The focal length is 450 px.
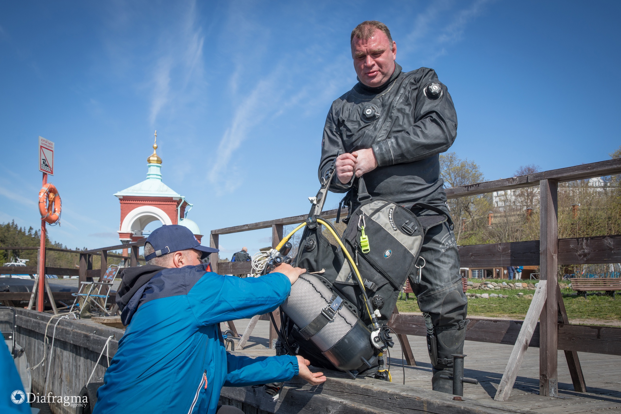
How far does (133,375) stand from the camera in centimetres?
187

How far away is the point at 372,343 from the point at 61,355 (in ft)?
15.4

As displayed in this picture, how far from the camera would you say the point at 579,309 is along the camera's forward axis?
13.4 metres

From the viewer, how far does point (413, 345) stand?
250 inches

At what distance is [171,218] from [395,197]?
27.2 meters

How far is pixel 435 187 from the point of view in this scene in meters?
2.45

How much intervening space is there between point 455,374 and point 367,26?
1849mm

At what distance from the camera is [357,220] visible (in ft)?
7.22

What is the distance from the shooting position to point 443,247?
2.29m

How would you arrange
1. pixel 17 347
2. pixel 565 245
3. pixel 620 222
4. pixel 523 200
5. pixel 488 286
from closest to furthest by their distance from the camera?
pixel 565 245
pixel 17 347
pixel 620 222
pixel 488 286
pixel 523 200

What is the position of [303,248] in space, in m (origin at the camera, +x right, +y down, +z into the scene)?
(-0.03, 0.21, 2.23)

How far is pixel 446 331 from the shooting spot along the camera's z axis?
2.30m

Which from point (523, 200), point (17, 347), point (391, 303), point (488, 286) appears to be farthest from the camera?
point (523, 200)

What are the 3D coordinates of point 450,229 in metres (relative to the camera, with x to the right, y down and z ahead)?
(0.75, 0.12, 2.39)

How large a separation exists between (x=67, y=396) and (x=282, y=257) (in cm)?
417

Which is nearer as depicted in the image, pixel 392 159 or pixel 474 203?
pixel 392 159

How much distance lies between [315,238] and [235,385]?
2.76 ft

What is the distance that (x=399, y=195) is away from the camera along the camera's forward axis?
2.40 m

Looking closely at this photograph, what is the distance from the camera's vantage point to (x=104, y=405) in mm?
1896

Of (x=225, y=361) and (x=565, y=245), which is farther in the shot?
(x=565, y=245)

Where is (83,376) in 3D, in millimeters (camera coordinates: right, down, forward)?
(-2329, 1738, 4613)

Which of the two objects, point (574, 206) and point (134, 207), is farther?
point (134, 207)

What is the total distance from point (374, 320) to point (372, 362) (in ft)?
0.66
